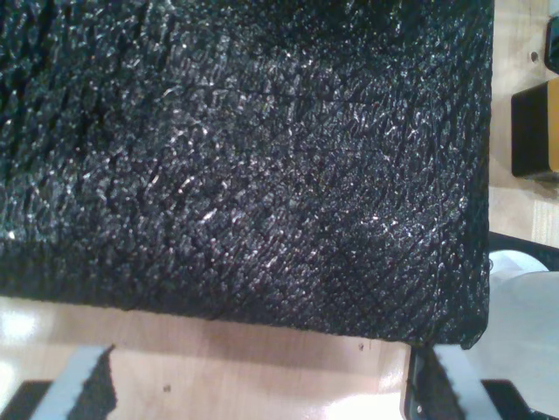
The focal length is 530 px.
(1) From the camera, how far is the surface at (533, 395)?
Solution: The surface at (533, 395) sits about 319 millimeters away.
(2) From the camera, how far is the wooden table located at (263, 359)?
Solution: The wooden table located at (263, 359) sits about 340 millimeters away.
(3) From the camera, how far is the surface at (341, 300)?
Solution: The surface at (341, 300) sits about 254 millimeters away.
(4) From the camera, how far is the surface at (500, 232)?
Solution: The surface at (500, 232) sits about 417 millimeters away.
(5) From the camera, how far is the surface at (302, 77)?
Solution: The surface at (302, 77) sits about 261 millimeters away.
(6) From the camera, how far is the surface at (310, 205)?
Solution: The surface at (310, 205) sits about 251 millimeters away.
